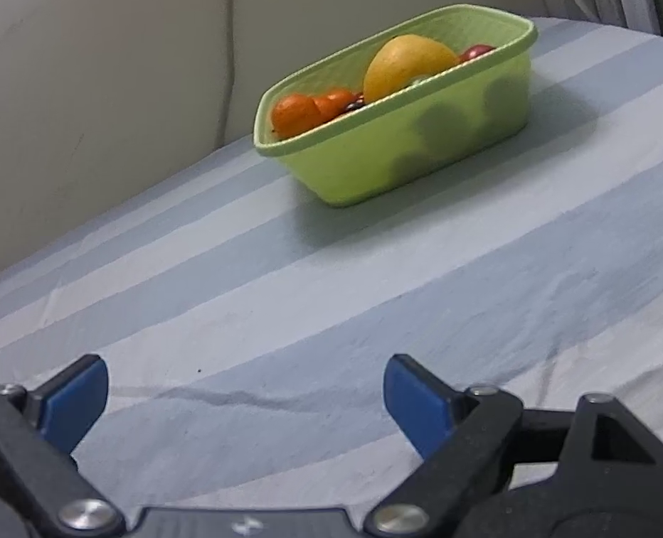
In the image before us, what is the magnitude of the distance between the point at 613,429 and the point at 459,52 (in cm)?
35.6

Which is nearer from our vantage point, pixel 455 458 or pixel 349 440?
pixel 455 458

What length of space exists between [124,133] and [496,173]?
42.6cm

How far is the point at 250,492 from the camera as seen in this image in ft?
0.56

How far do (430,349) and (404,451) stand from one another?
0.139 ft

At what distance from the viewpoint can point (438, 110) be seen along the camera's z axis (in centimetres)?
25.6

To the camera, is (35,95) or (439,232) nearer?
(439,232)

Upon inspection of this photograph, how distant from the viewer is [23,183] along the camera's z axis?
1.753 feet

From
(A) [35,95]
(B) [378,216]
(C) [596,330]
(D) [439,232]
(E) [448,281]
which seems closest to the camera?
(C) [596,330]

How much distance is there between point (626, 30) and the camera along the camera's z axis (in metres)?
0.32

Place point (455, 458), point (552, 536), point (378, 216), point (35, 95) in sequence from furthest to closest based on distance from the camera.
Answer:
1. point (35, 95)
2. point (378, 216)
3. point (455, 458)
4. point (552, 536)

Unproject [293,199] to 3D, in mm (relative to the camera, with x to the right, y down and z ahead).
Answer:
(-24, -45, 341)

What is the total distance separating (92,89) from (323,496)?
1.640 ft

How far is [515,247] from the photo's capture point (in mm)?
212

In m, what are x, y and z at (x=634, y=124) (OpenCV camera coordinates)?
(0.161, -0.071, 0.235)

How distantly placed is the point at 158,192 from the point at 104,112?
0.11m

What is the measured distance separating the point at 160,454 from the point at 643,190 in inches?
9.14

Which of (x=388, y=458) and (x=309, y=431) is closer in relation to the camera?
(x=388, y=458)

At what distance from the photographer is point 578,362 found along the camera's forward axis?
158 mm

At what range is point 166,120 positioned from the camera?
53.6 centimetres

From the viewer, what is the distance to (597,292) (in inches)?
6.84

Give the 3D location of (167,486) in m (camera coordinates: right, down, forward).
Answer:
(-0.061, 0.086, 0.187)

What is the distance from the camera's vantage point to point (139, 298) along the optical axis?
321 millimetres
